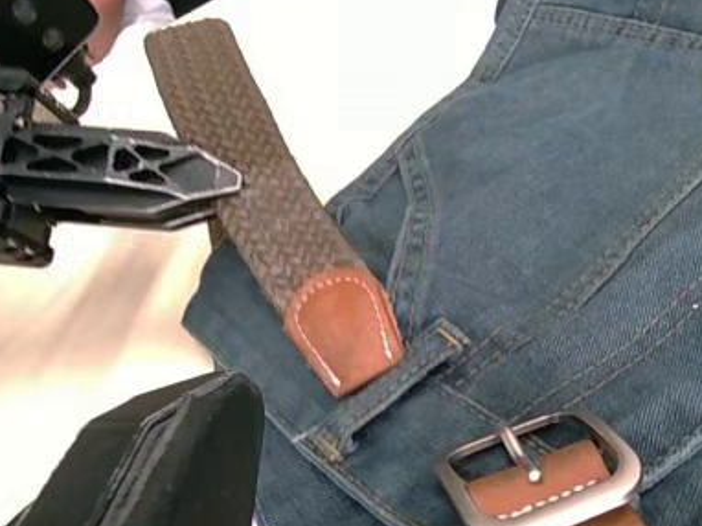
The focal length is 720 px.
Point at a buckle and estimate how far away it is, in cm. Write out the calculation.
Pixel: (552, 519)
Endpoints: (459, 510), (621, 442)
Size in pixels = sqrt((621 - 459)^2 + (510 - 442)^2) = 176 px
Real size: about 3.9 cm
Depth = focal length * real size / size in pixels = 720 * 3.9 / 176 = 16.0 cm
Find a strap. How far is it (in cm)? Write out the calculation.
Pixel: (335, 308)
Endpoints: (223, 230), (305, 181)
Size in pixels = sqrt((305 - 223)^2 + (230 - 181)^2) = 96 px
Real size: about 3.1 cm
Depth = focal length * real size / size in pixels = 720 * 3.1 / 96 = 23.2 cm
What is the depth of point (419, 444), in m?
0.191
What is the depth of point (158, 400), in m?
0.079
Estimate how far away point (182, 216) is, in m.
0.229
